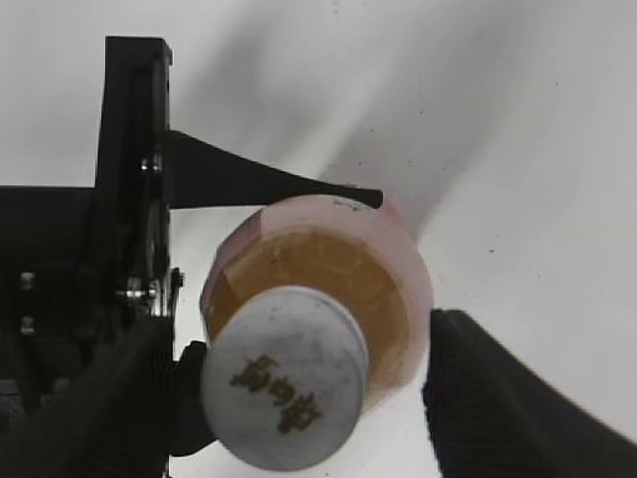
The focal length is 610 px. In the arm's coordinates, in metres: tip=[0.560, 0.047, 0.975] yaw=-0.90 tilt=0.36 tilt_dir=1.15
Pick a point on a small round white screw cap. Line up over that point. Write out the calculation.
Small round white screw cap: at (284, 377)
Spot straight below the gripper: (302, 357)
Gap right in the picture: about 0.000 m
Gap up in the picture: about 0.003 m
Picture right, in the arm's axes = (cos(yaw), sin(yaw)) = (cos(-0.90), sin(-0.90)) = (0.622, -0.783)
Picture up, in the arm's axes = (-sin(yaw), cos(yaw)) = (0.783, 0.622)
Move = gap right * picture right + gap up * picture up = 0.000 * (0.622, -0.783) + 0.003 * (0.783, 0.622) = (0.002, 0.002) m
Goal = tip + move = (0.560, 0.047) + (0.002, 0.002) = (0.562, 0.049) m
Length of the move = sqrt(0.002^2 + 0.002^2) = 0.003 m
Lined up to begin with (within 0.02 m)? 0.003 < 0.02, so yes
